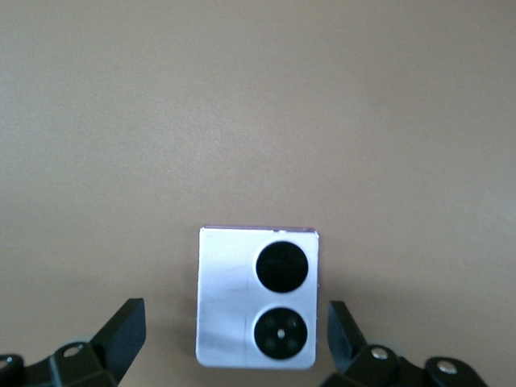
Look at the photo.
Input: Are my fingertips within 1 centimeter of the small square lilac-white phone at pixel column 258, row 299?
Output: no
